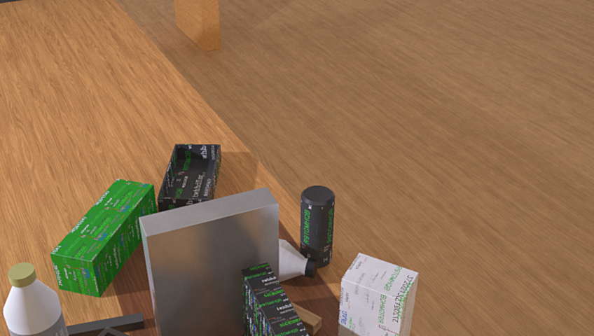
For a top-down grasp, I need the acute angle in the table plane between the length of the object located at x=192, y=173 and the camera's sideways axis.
Around 89 deg.

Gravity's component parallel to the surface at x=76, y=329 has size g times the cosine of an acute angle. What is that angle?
Around 89 deg.

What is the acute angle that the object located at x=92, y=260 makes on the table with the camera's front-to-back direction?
Around 14 deg.

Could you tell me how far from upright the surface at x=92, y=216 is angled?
Around 90 deg.

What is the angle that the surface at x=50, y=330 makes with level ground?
Around 90 deg.

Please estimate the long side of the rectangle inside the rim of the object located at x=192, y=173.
Around 18.2 cm.

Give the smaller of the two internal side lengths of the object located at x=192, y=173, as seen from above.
Around 8.4 cm.

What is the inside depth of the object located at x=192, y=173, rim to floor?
Around 3.5 cm.

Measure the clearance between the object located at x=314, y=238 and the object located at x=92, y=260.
Around 27.3 cm.

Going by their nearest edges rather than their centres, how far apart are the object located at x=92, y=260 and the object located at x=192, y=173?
Around 0.7 cm.

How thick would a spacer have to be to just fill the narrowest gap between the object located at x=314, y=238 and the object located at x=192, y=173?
Around 19.4 cm.

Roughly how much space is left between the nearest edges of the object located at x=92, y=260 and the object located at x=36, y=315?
Around 11.3 cm.

